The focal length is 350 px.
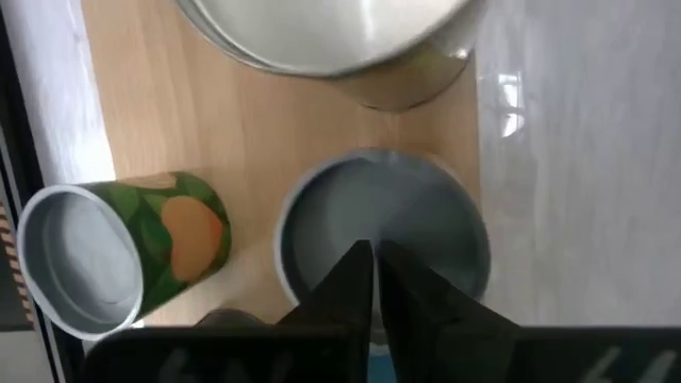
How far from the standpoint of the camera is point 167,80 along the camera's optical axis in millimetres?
174

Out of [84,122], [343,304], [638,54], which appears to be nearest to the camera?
[343,304]

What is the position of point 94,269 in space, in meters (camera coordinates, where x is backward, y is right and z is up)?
(-0.145, -0.106, -0.032)

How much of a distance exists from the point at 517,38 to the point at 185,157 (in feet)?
0.588

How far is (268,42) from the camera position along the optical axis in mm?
64

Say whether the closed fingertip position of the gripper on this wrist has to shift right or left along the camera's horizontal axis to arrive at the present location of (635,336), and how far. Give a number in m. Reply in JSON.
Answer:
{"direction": "right", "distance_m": 0.020}

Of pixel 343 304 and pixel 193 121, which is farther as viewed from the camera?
pixel 193 121

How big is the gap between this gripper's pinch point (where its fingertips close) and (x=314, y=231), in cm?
2.8

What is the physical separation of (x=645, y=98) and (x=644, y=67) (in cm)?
1.4

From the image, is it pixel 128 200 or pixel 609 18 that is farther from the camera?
pixel 609 18

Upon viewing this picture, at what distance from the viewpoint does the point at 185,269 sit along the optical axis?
0.492ft

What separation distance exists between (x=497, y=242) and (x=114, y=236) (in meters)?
0.185

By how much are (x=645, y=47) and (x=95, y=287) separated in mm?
269

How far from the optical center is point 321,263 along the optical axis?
12.7 centimetres

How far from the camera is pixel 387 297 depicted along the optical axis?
0.290 ft

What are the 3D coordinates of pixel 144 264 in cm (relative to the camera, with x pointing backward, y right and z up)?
(-12.9, -7.5, -2.6)

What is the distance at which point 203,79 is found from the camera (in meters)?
0.169

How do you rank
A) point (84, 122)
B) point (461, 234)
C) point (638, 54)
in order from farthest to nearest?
point (84, 122), point (638, 54), point (461, 234)

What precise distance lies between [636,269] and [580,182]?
0.178ft

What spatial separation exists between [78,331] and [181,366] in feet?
0.479

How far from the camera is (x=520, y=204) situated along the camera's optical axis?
0.605 feet

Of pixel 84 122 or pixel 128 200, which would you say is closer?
pixel 128 200

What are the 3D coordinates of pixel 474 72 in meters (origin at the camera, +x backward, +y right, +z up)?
(-0.139, 0.053, 0.049)

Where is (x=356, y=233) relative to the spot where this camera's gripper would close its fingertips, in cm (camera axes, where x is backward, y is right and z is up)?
(-1.3, -0.5, 0.5)

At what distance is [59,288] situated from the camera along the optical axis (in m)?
0.148

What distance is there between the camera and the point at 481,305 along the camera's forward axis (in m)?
0.065

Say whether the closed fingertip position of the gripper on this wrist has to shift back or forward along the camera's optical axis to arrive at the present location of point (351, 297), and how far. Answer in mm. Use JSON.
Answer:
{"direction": "back", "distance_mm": 41}
